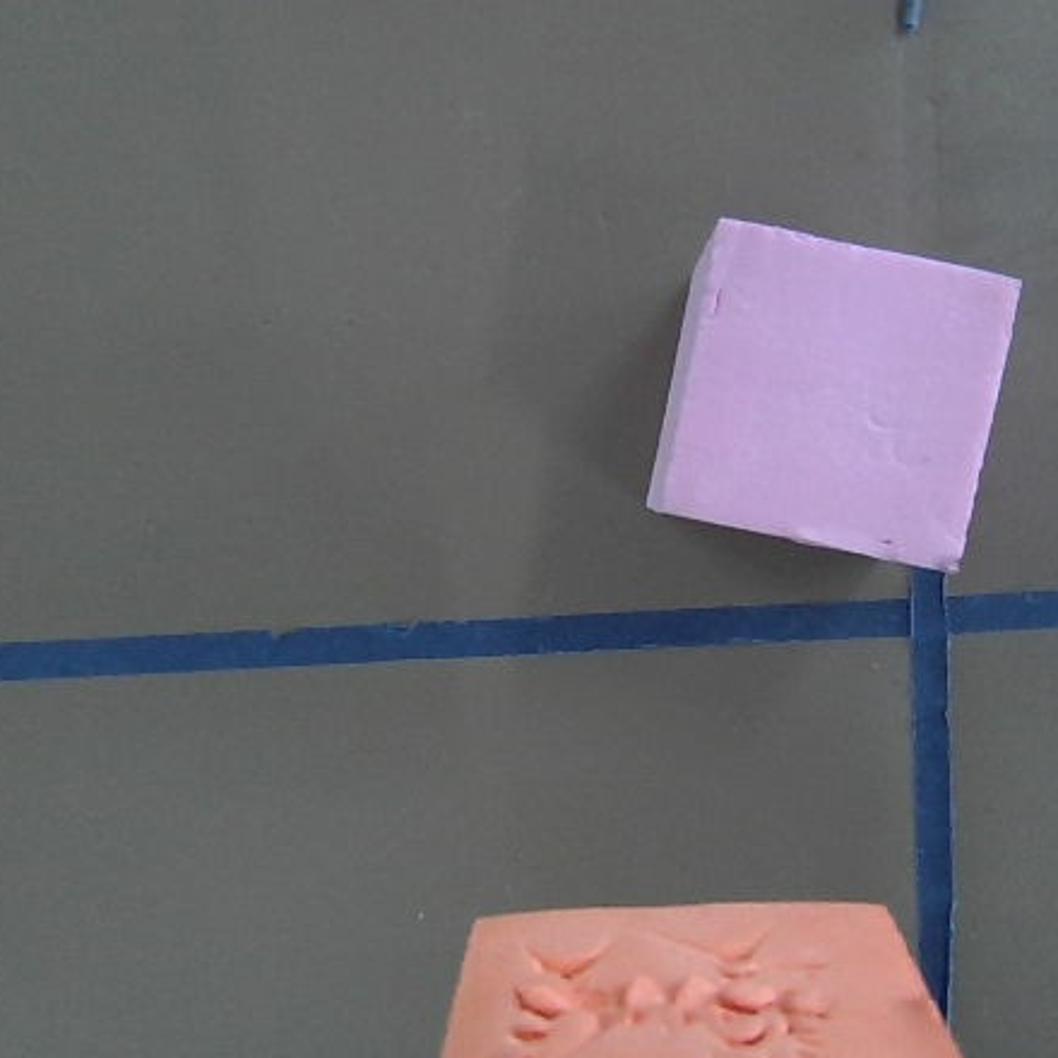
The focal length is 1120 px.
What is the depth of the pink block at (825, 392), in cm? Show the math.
True size ~ 6.3 cm
Endpoints: (677, 361), (988, 426)
Apparent size = sqrt((988 - 677)**2 + (426 - 361)**2) = 318 px
Distance from the camera = focal length * true size / apparent size = 1120 * 6.3 / 318 = 22.2 cm
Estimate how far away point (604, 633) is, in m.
0.28
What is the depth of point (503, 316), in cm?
27.8
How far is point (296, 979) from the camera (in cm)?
28.9
